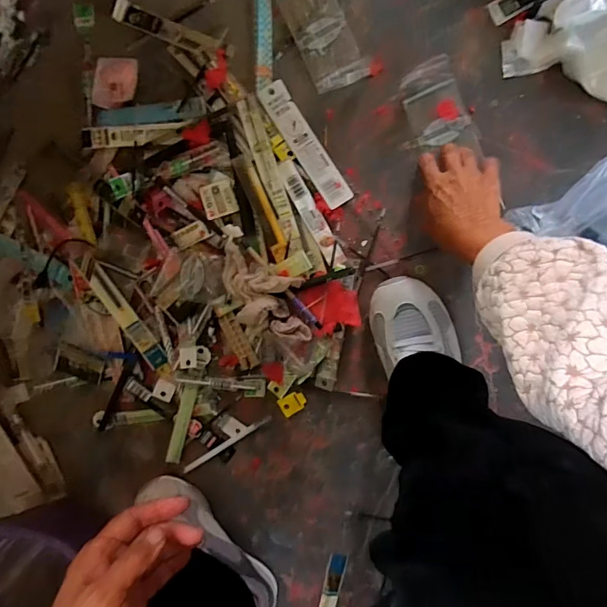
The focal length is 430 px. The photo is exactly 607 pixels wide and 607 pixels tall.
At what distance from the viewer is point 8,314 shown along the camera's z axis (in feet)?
1.981

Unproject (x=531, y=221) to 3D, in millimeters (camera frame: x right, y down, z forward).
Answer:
(268, -96, 501)

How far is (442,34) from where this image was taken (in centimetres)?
50.7

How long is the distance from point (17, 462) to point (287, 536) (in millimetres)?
425

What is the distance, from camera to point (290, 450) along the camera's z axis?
59.9 cm

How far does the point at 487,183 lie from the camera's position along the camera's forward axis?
44.8 centimetres

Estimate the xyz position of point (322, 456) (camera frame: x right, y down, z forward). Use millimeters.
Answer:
(27, 215, 599)

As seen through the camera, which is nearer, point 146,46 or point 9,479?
point 146,46

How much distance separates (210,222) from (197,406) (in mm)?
252

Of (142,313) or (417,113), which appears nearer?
(417,113)

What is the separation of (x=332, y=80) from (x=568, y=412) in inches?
18.21

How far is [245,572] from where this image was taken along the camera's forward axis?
1.833 ft

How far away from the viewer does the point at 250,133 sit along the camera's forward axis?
53.2 cm

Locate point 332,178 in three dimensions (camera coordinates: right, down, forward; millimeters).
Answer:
(37, -160, 542)

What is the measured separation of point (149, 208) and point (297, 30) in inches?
11.47

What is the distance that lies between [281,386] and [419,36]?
472 mm

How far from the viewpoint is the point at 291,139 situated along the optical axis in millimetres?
538

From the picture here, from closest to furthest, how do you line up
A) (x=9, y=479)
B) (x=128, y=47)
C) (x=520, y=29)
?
(x=520, y=29) < (x=128, y=47) < (x=9, y=479)

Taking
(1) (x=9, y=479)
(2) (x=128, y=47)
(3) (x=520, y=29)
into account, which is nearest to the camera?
(3) (x=520, y=29)

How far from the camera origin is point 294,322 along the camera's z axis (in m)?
0.526

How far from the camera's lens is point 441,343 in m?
0.509

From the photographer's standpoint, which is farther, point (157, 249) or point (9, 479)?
point (9, 479)

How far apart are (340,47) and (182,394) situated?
494 millimetres
